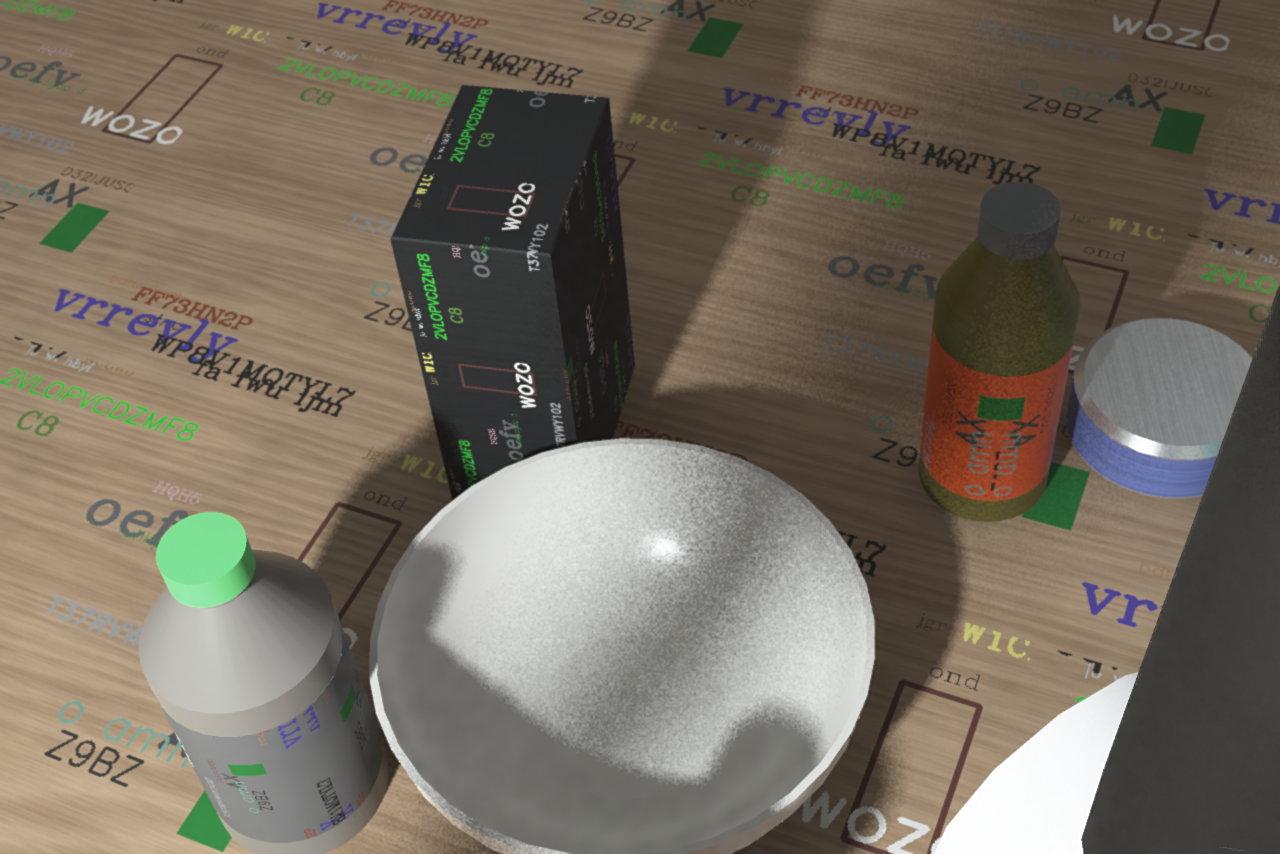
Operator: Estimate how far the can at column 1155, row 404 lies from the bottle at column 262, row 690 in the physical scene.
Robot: 40.1 cm.
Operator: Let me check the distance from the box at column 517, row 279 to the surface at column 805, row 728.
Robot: 20.7 cm.
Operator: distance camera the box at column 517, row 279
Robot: 63.9 cm.
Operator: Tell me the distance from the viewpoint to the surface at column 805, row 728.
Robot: 64.7 cm.
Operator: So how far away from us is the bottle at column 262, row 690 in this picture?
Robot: 56.5 cm.
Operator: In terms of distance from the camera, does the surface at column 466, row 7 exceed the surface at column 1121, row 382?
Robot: Yes.
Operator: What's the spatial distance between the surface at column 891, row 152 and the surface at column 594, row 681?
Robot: 36.7 cm.
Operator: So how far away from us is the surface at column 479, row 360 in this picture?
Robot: 68.0 cm.
